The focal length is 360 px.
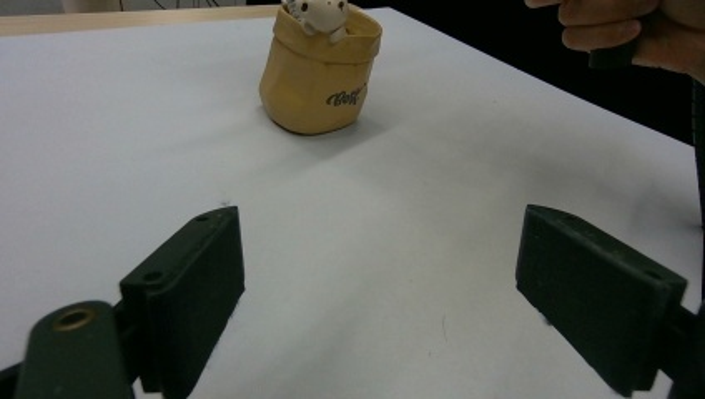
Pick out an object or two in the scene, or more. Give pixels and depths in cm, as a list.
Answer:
- holder (321,78): 24.8 cm

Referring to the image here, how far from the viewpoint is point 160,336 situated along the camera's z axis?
0.064 m

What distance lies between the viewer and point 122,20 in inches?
15.69

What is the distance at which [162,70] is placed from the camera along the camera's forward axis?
0.303 metres

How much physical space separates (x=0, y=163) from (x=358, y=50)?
0.712 ft

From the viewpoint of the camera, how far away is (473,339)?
18.0 centimetres

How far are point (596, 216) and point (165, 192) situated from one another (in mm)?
316

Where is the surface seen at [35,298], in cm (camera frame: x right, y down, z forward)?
(-13.0, 4.0, 14.7)

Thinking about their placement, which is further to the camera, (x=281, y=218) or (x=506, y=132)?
(x=506, y=132)

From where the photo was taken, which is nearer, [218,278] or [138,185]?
[218,278]

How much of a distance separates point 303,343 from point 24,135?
20.8cm

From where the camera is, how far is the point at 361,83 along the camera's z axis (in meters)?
0.273

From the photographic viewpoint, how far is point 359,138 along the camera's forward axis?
29.5 centimetres

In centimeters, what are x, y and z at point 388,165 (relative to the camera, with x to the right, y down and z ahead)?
(2.7, -2.6, 27.7)

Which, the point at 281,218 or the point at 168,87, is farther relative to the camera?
the point at 168,87

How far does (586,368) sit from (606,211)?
167 millimetres

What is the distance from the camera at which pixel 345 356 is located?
159mm

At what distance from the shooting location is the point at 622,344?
2.75 inches
